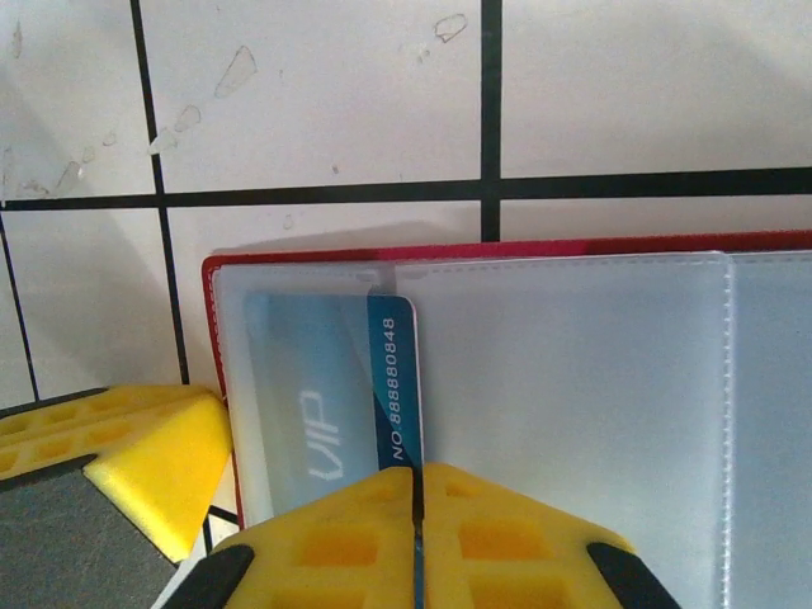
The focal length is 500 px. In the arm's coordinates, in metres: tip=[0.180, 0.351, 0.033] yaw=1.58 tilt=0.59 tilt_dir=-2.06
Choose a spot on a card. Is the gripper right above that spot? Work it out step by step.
Card: at (392, 379)
Where the gripper would land: (444, 467)
Error right in the image ≈ -0.011 m
Error up in the image ≈ 0.018 m
Image right, in the arm's axes = (cos(yaw), sin(yaw)) = (cos(1.58), sin(1.58)) = (-0.009, 1.000)
Image up, in the arm's axes = (-sin(yaw), cos(yaw)) = (-1.000, -0.009)
Move = error right × image right + error up × image up = -0.011 × (-0.009, 1.000) + 0.018 × (-1.000, -0.009) = (-0.018, -0.011) m
Goal = tip + move = (0.180, 0.351) + (-0.018, -0.011) = (0.162, 0.340) m
Distance to move = √((-0.018)² + (-0.011)²) = 0.021 m
Lined up (within 0.02 m)? 0.021 ≥ 0.02, so no
